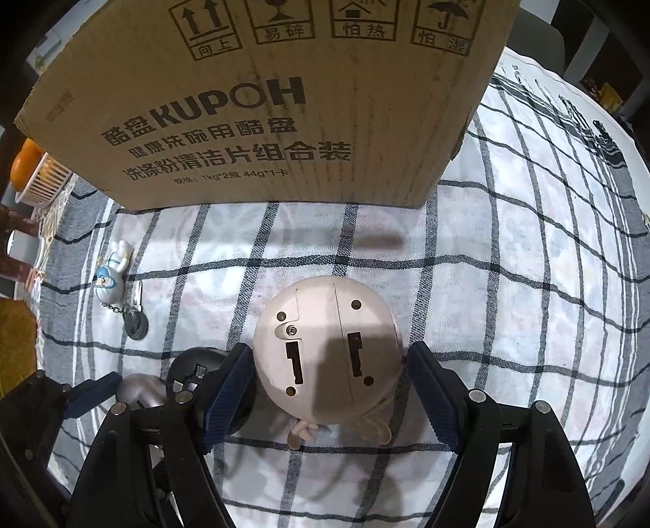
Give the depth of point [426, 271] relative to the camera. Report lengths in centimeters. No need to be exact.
About 14 cm.
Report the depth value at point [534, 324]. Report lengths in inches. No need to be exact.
About 5 in from the camera.
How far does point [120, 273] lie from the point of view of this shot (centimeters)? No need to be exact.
Estimated at 14 cm.
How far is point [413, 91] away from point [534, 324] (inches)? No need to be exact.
Estimated: 6 in.
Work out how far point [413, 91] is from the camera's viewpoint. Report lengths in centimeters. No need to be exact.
6 cm from the camera.
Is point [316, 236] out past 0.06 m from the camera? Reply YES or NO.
YES
